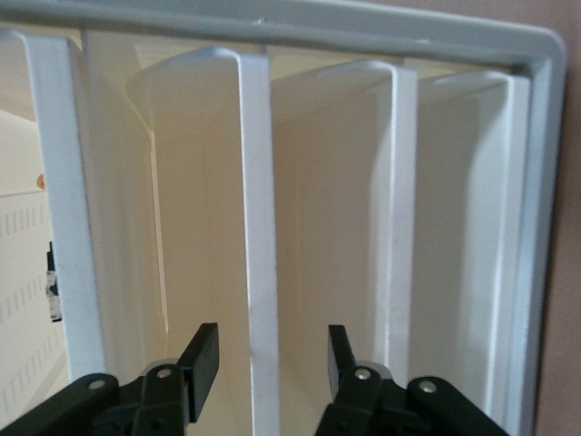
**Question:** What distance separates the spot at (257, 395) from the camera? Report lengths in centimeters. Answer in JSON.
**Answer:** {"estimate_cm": 14.1}

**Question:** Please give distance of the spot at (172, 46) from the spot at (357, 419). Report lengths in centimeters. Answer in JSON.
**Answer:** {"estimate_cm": 14.0}

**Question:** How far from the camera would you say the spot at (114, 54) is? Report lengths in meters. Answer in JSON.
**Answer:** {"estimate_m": 0.136}

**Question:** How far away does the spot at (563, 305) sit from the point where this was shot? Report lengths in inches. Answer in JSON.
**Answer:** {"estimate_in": 7.1}

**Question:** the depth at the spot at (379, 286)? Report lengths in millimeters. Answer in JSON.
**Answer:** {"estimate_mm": 173}

